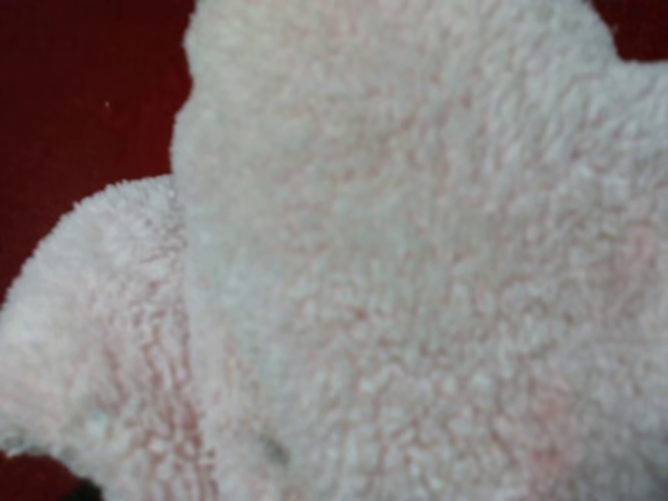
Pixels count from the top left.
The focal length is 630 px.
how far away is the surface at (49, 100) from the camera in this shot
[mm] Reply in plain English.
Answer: Its depth is about 155 mm.
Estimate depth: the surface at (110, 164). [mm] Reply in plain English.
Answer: I'd estimate 151 mm.
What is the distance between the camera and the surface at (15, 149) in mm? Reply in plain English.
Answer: 154 mm or so.
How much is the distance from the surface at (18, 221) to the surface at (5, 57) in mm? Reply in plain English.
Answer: roughly 41 mm
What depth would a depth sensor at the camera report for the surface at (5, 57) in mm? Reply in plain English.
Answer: I'd estimate 157 mm.
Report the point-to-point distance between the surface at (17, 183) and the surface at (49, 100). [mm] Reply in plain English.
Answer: Best guess: 21 mm.
